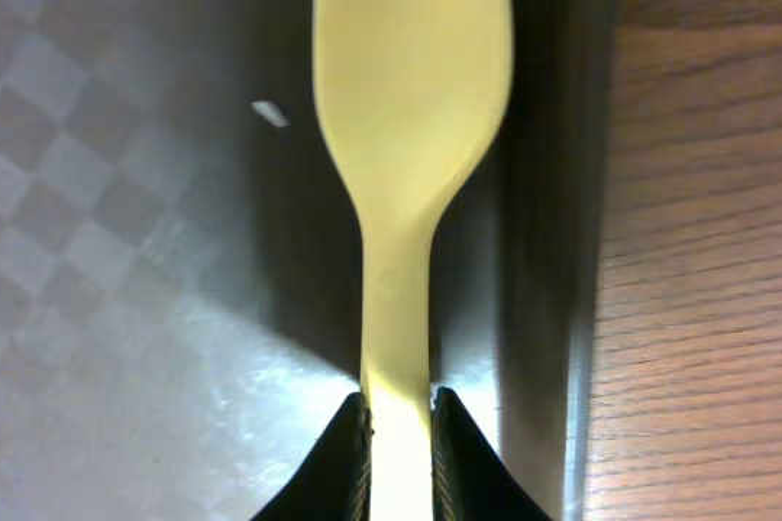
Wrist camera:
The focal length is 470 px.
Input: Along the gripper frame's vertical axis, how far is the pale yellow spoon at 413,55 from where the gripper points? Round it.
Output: up 7 centimetres
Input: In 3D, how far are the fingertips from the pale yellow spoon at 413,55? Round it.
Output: about 7 centimetres
